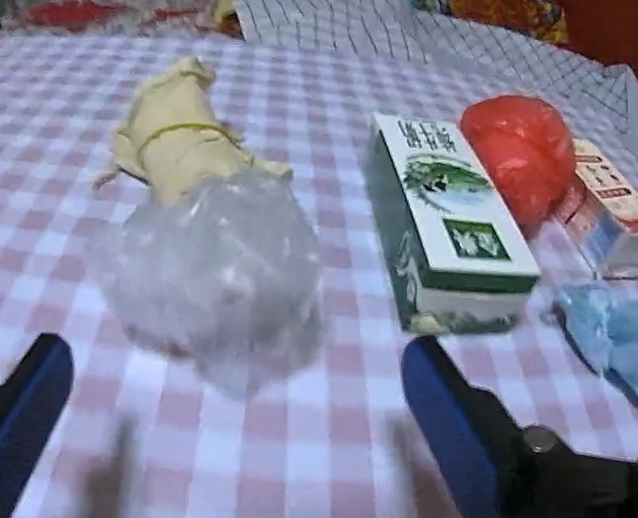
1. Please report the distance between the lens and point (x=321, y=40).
1.041 m
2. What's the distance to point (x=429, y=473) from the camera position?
0.139 m
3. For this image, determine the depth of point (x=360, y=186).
0.252 m
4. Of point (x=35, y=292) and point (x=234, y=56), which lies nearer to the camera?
point (x=35, y=292)
